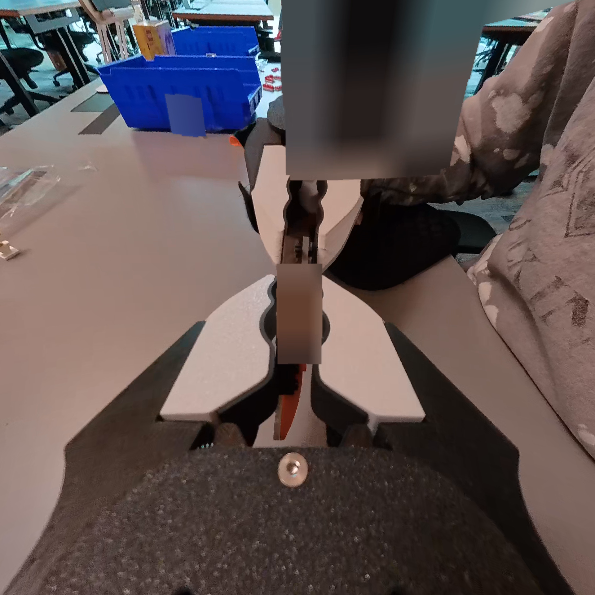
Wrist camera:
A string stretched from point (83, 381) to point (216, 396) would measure 20.6 centimeters.
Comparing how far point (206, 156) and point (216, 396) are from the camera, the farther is point (206, 156).
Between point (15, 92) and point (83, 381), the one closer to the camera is point (83, 381).
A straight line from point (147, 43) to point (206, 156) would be 53.7 centimeters long.
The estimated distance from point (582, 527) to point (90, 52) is 588.0 centimeters.
